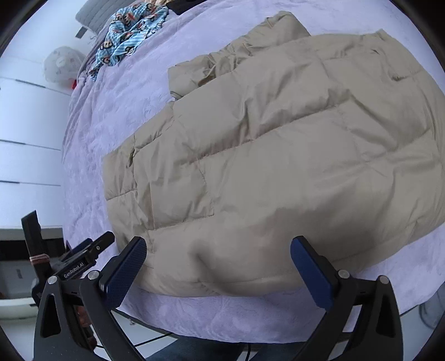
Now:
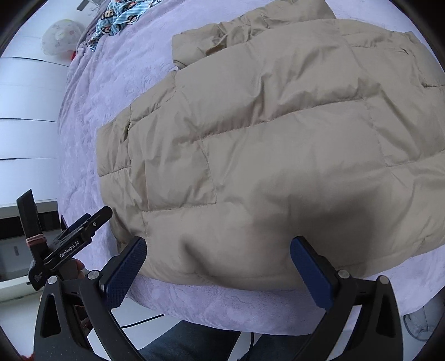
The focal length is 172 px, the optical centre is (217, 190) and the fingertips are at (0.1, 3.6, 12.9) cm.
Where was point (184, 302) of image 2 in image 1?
[190, 316]
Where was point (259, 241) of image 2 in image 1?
[256, 244]
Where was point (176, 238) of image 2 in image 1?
[180, 250]
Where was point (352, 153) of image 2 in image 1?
[329, 156]
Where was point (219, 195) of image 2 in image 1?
[216, 207]
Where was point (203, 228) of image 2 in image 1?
[204, 238]
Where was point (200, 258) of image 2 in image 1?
[203, 266]
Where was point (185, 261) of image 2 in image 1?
[189, 270]
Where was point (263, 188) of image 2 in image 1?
[254, 195]
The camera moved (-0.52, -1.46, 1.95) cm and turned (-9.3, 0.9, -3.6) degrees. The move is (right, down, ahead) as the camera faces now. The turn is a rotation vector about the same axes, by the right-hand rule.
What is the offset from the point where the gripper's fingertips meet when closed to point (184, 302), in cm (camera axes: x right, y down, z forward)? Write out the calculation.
In image 1: (190, 316)
Lens distortion: too large to triangulate
Depth: about 20.0 cm
Right of the camera: about -4.7 cm
Down from the camera: about 15.8 cm
From the fingertips = (right, down, depth) - fingertips = (-4.7, 15.8, 20.0) - (0.1, 3.6, 12.9) = (-4.8, 12.2, 7.1) cm
Would the fingertips close on that exact spot? no
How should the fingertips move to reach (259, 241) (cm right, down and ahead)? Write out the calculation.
In image 1: (256, 244)
Lens distortion: small
With the camera's turn undone = (256, 244) rotated by (9.3, -0.9, 3.6) degrees = (249, 217)
Shift in y = 217 - 241 = -24 px
Pixels from centre = 217 - 190 = 27 px
Depth = (focal length * move down - pixels from centre * move ahead) / shift = (172 * (-1.46) - 27 * 1.95) / (-24) = (-251.12 - 52.65) / (-24) = -303.77 / (-24) = 12.7 cm
Right of the camera: about 3.3 cm
Down from the camera: about 4.0 cm
From the fingertips = (right, down, depth) - fingertips = (3.3, 4.0, 12.7) - (0.1, 3.6, 12.9) = (3.2, 0.4, -0.2) cm
Would the fingertips close on that exact spot? maybe
